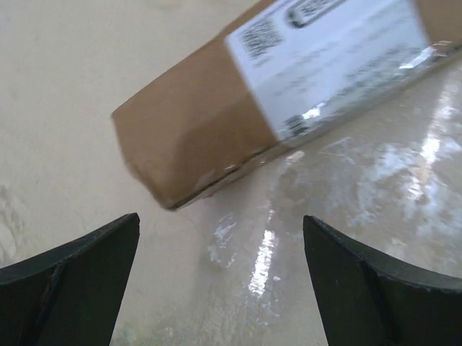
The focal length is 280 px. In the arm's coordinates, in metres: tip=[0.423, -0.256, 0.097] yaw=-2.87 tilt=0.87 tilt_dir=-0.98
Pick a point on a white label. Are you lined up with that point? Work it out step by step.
White label: at (312, 58)
Spot straight below the gripper: (258, 203)
Offset right in the image ≈ 0.047 m
Offset up in the image ≈ 0.079 m
Image right, in the arm's axes = (cos(yaw), sin(yaw)) = (cos(-2.87), sin(-2.87)) = (-0.963, -0.268)
Image up, in the arm's axes = (-sin(yaw), cos(yaw)) = (0.268, -0.963)
Move = offset right · image right + offset up · image up = 0.047 · (-0.963, -0.268) + 0.079 · (0.268, -0.963) = (-0.024, -0.089) m
Target = tip + move = (0.423, -0.256) + (-0.024, -0.089) = (0.399, -0.345) m
Distance to move = √((-0.024)² + (-0.089)²) = 0.092 m
Lined up (within 0.02 m)? 0.092 ≥ 0.02, so no
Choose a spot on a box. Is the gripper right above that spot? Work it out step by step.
Box: at (233, 107)
Spot straight below the gripper: (258, 203)
Offset right in the image ≈ 0.009 m (measured in the arm's xy plane; from this camera angle, the point appears left of the landing spot)
Offset up in the image ≈ 0.059 m
Image right, in the arm's axes = (cos(yaw), sin(yaw)) = (cos(-2.87), sin(-2.87)) = (-0.963, -0.268)
Image up, in the arm's axes = (-sin(yaw), cos(yaw)) = (0.268, -0.963)
Move = offset right · image right + offset up · image up = 0.009 · (-0.963, -0.268) + 0.059 · (0.268, -0.963) = (0.007, -0.059) m
Target = tip + move = (0.423, -0.256) + (0.007, -0.059) = (0.430, -0.315) m
Distance to move = √(0.007² + (-0.059)²) = 0.059 m
Lined up (within 0.02 m)? 0.059 ≥ 0.02, so no
